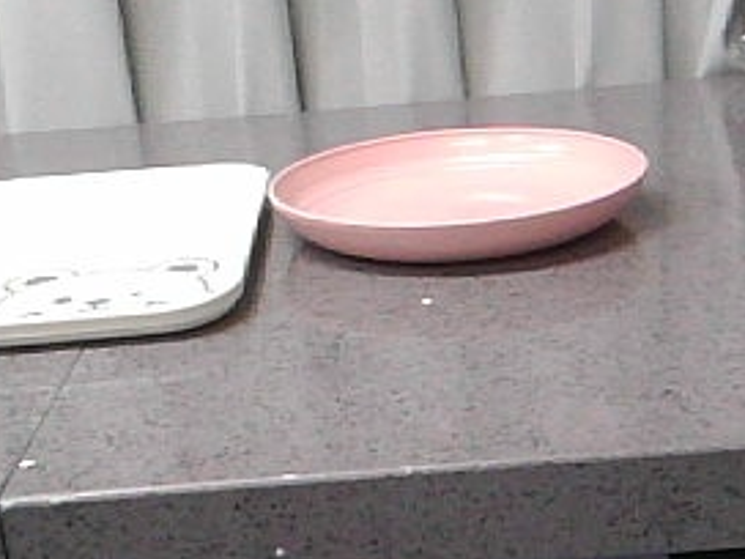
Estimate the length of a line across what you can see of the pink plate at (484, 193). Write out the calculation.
Physical span: about 18.9 cm
Endpoints: (276, 207), (642, 184)
Span in the image = sqrt((642 - 276)^2 + (207 - 184)^2) = 367 px
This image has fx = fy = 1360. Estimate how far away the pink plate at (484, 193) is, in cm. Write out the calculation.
Distance from the camera = focal length * physical span / span in the image = 1360 * 18.9 / 367 = 70.0 cm
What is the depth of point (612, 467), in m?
0.455
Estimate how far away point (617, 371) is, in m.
0.520
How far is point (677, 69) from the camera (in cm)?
106.3
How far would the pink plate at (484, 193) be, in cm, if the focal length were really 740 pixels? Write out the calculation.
Distance from the camera = focal length * physical span / span in the image = 740 * 18.9 / 367 = 38.1 cm
